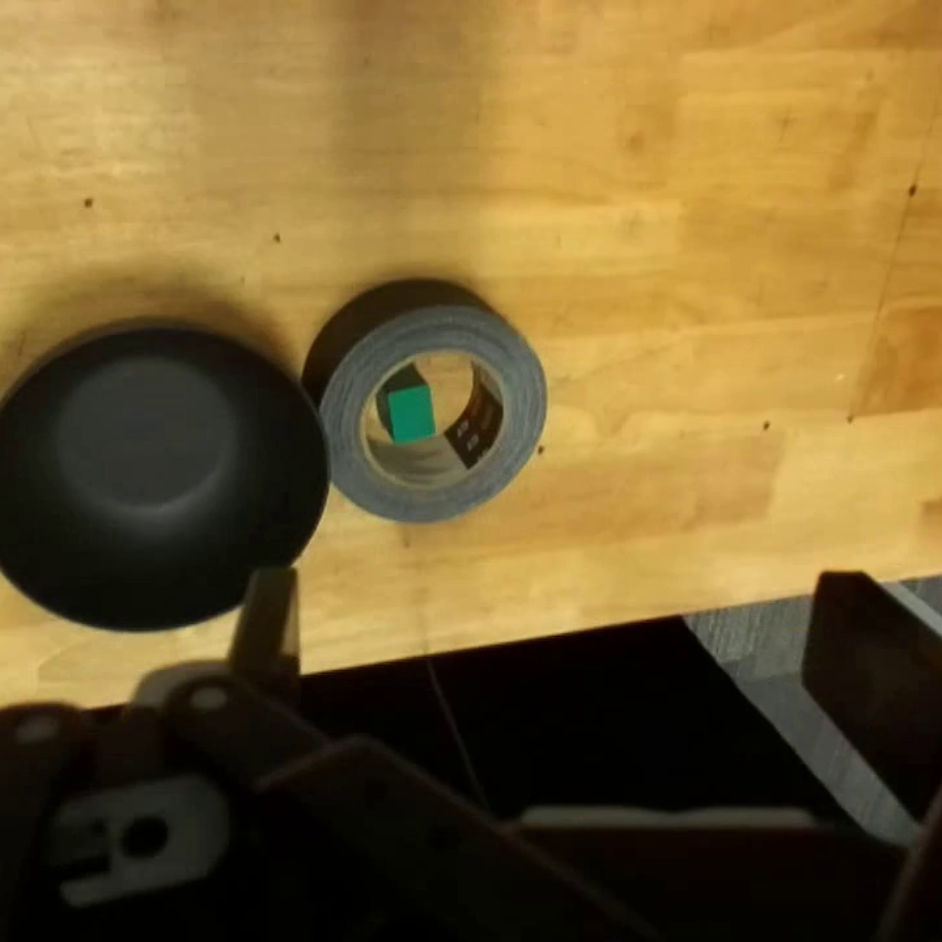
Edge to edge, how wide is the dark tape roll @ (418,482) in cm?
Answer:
11.9
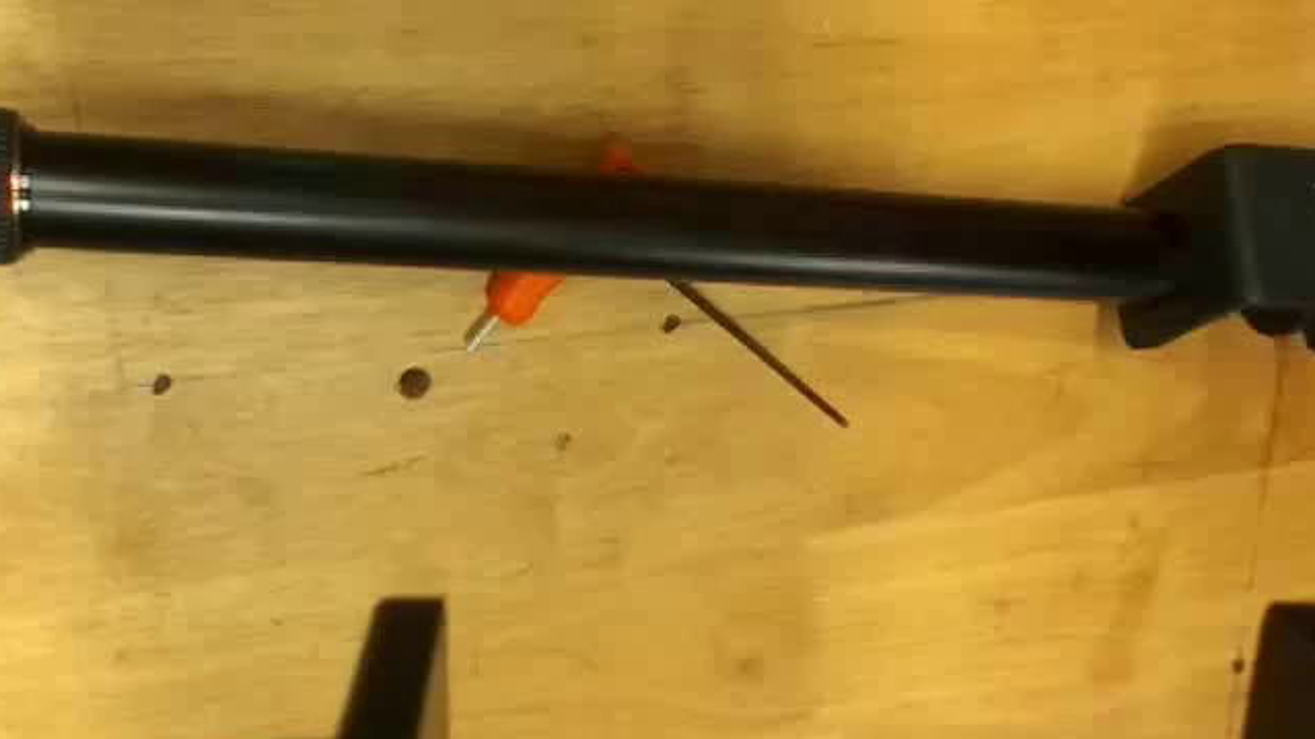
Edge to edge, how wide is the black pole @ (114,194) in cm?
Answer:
2.6
